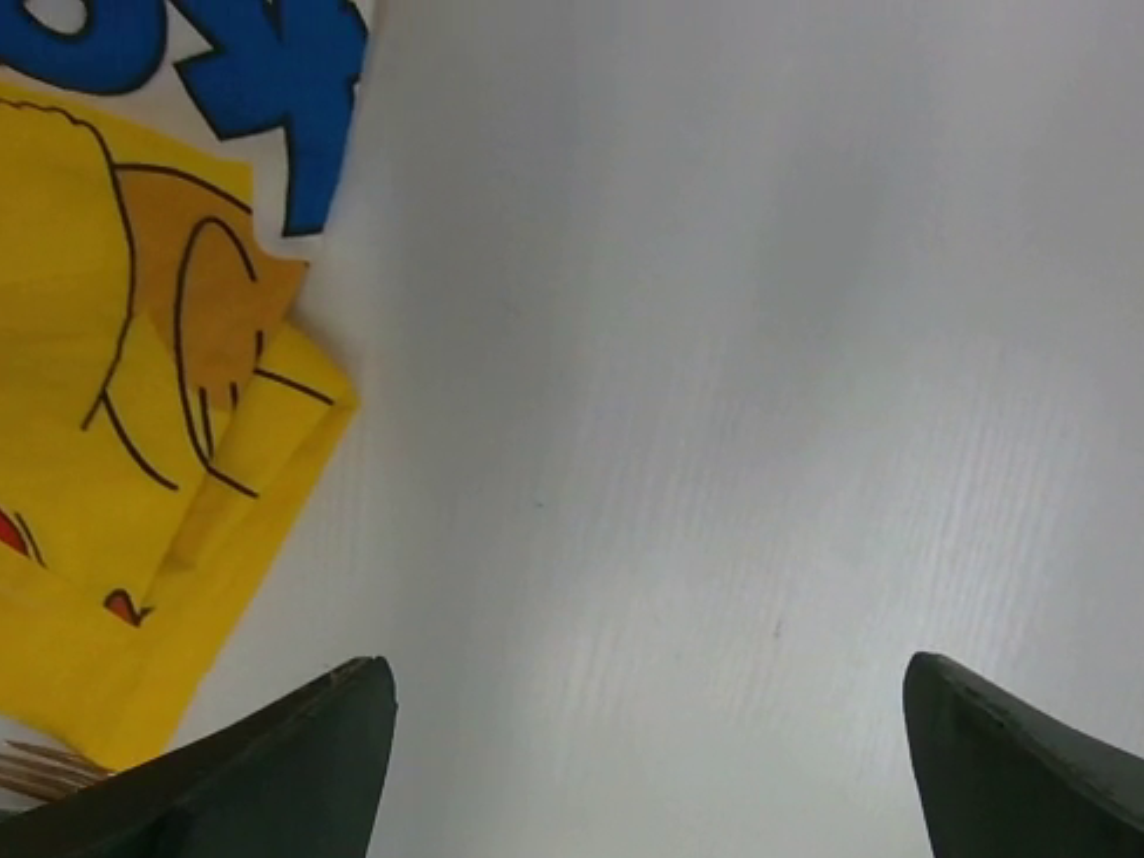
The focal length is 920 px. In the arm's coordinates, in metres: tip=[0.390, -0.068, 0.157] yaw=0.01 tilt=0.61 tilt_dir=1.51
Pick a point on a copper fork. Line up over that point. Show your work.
Copper fork: at (43, 772)
Spot straight below the gripper: (631, 510)
Error right in the picture ≈ -0.202 m
Error up in the picture ≈ -0.088 m
Picture right, in the arm's axes = (cos(yaw), sin(yaw)) = (cos(0.01), sin(0.01)) = (1.000, 0.010)
Picture up, in the arm's axes = (-sin(yaw), cos(yaw)) = (-0.010, 1.000)
Move = error right · picture right + error up · picture up = -0.202 · (1.000, 0.010) + (-0.088) · (-0.010, 1.000) = (-0.201, -0.090) m
Target = tip + move = (0.390, -0.068) + (-0.201, -0.090) = (0.189, -0.158) m
Distance to move = √((-0.201)² + (-0.090)²) = 0.220 m
Lined up before the move (within 0.02 m)? 0.220 ≥ 0.02, so no
